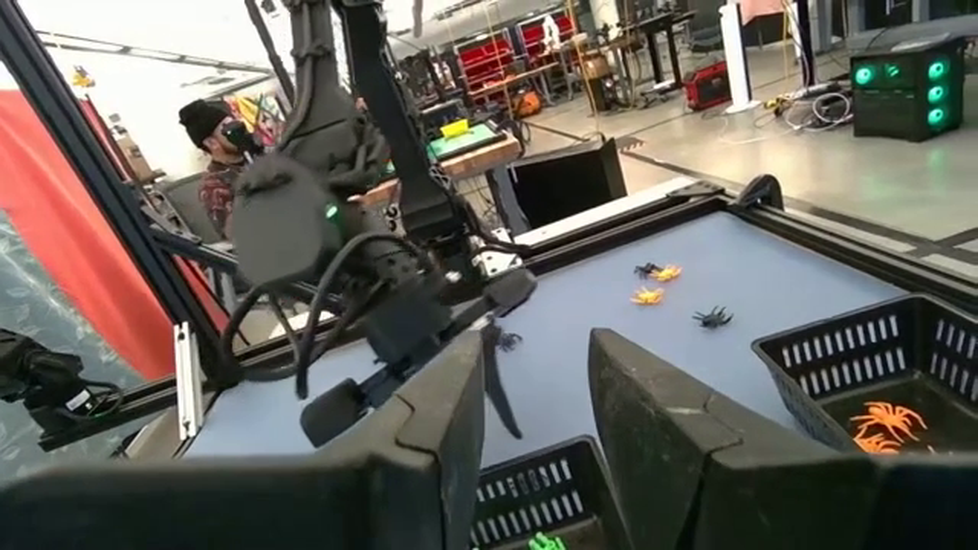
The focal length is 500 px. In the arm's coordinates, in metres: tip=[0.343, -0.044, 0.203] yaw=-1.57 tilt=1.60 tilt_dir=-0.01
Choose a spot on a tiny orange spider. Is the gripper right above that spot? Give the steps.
Tiny orange spider: at (647, 297)
Going straight down, the gripper lands: below the picture
Gap right in the picture: about 0.107 m
Gap up in the picture: about 0.387 m
Picture right, in the arm's axes = (cos(yaw), sin(yaw)) = (cos(-1.57), sin(-1.57)) = (0.001, -1.000)
Picture up, in the arm's axes = (-sin(yaw), cos(yaw)) = (1.000, 0.001)
Move = gap right * picture right + gap up * picture up = 0.107 * (0.001, -1.000) + 0.387 * (1.000, 0.001) = (0.387, -0.107) m
Target = tip + move = (0.343, -0.044) + (0.387, -0.107) = (0.730, -0.151) m
Length of the move = sqrt(0.387^2 + (-0.107)^2) = 0.402 m
Lined up (within 0.02 m)? 0.402 >= 0.02, so no
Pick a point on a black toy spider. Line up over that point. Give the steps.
Black toy spider: at (711, 320)
Going straight down, the gripper lands: below the picture
Gap right in the picture: about 0.143 m
Gap up in the picture: about 0.313 m
Picture right, in the arm's axes = (cos(yaw), sin(yaw)) = (cos(-1.57), sin(-1.57)) = (0.001, -1.000)
Picture up, in the arm's axes = (-sin(yaw), cos(yaw)) = (1.000, 0.001)
Move = gap right * picture right + gap up * picture up = 0.143 * (0.001, -1.000) + 0.313 * (1.000, 0.001) = (0.313, -0.143) m
Target = tip + move = (0.343, -0.044) + (0.313, -0.143) = (0.656, -0.187) m
Length of the move = sqrt(0.313^2 + (-0.143)^2) = 0.344 m
Lined up before the move (within 0.02 m)? 0.344 >= 0.02, so no
